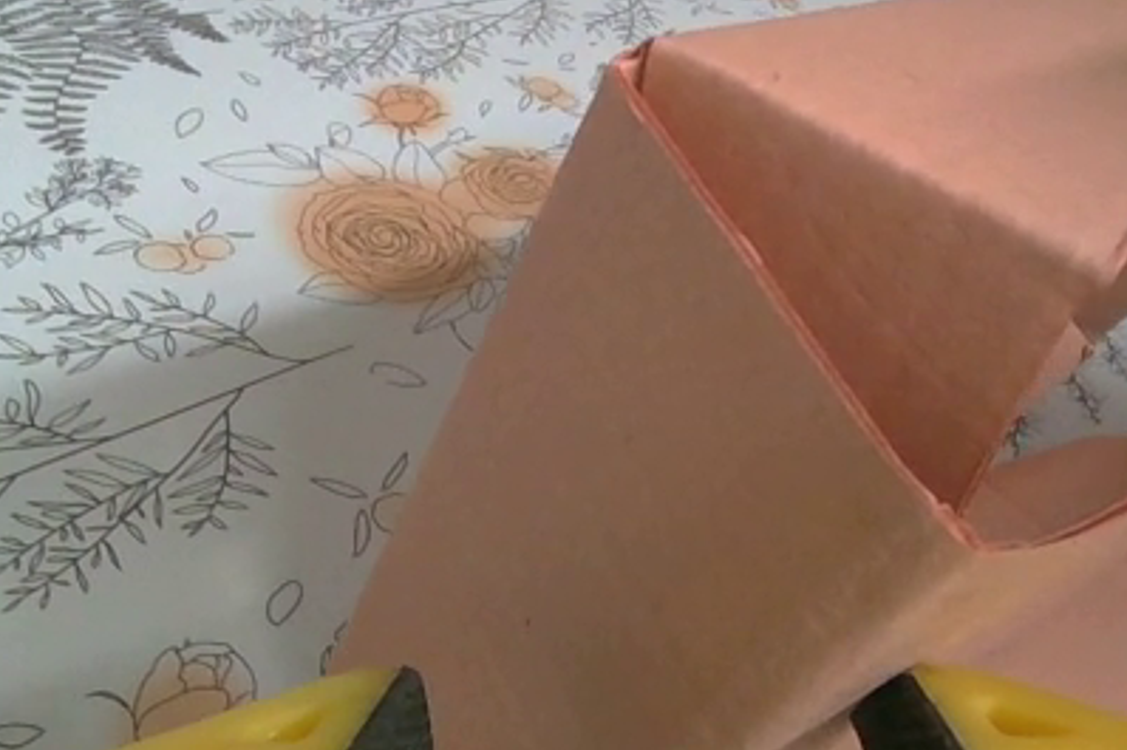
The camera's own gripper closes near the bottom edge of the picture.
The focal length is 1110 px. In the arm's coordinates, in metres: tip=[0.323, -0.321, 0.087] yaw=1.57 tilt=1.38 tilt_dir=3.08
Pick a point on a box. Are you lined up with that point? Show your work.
Box: pixel (706, 485)
Spot straight below the gripper: (650, 719)
Offset right in the picture ≈ -0.003 m
Offset up in the picture ≈ 0.004 m
Picture right, in the arm's axes = (cos(yaw), sin(yaw)) = (cos(1.57), sin(1.57)) = (0.001, 1.000)
Picture up, in the arm's axes = (-sin(yaw), cos(yaw)) = (-1.000, 0.001)
Move = offset right × picture right + offset up × picture up = -0.003 × (0.001, 1.000) + 0.004 × (-1.000, 0.001) = (-0.004, -0.003) m
Goal = tip + move = (0.323, -0.321) + (-0.004, -0.003) = (0.319, -0.324) m
Distance to move = √((-0.004)² + (-0.003)²) = 0.005 m
Lined up (within 0.02 m)? 0.005 < 0.02, so yes
